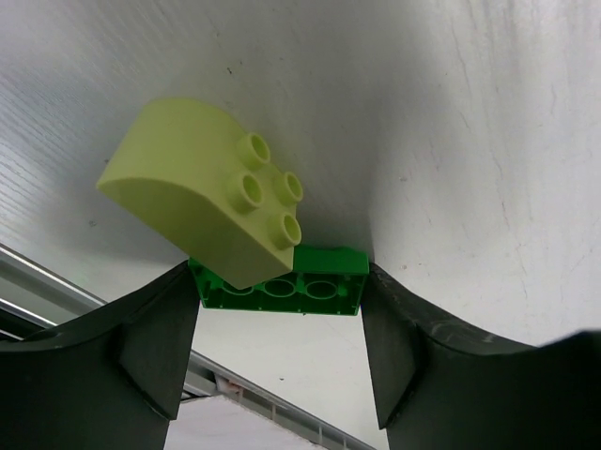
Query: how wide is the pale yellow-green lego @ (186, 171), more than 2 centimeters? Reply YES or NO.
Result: YES
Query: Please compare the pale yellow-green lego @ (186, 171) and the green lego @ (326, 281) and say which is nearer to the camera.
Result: pale yellow-green lego
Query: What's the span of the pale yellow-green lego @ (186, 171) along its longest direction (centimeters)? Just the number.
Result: 5.0
